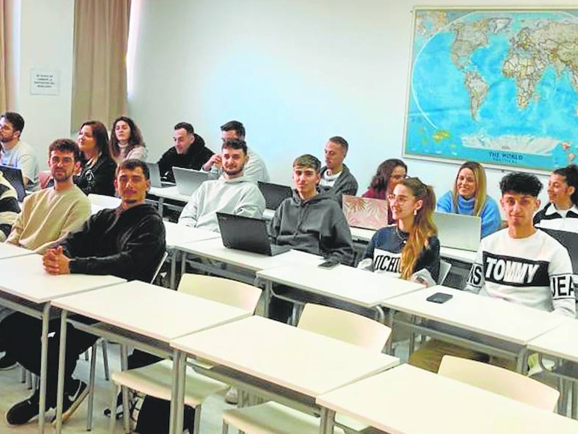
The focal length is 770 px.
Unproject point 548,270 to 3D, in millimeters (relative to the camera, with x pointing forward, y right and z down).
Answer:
(3559, 1197, 248)

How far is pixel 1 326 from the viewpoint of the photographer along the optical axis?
3.49 meters

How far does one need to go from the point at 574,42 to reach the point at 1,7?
5.05 metres

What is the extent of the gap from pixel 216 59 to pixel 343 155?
2.59m

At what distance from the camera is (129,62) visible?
8.66 meters

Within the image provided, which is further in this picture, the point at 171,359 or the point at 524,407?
the point at 171,359

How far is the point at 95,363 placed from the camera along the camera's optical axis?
3723 mm

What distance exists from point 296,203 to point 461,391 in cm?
236

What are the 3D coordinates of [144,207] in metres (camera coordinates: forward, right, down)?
(3.66, -0.68, -0.05)

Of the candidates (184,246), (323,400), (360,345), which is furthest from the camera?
(184,246)

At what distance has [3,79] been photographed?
7268mm

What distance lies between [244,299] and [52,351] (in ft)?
3.01

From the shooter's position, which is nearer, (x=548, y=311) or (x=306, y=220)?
(x=548, y=311)

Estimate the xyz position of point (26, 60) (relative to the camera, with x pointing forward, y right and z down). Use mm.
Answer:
(7265, -2475, -1474)

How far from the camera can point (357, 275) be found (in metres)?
3.84

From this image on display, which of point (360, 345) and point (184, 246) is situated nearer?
point (360, 345)

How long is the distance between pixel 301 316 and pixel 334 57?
14.8 feet

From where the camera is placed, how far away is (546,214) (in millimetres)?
4964

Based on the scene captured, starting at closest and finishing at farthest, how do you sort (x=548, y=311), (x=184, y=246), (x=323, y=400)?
(x=323, y=400)
(x=548, y=311)
(x=184, y=246)

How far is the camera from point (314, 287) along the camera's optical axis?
3.57 m

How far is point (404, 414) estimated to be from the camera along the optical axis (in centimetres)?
215

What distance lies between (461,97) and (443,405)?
453 cm

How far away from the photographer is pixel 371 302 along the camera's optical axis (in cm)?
335
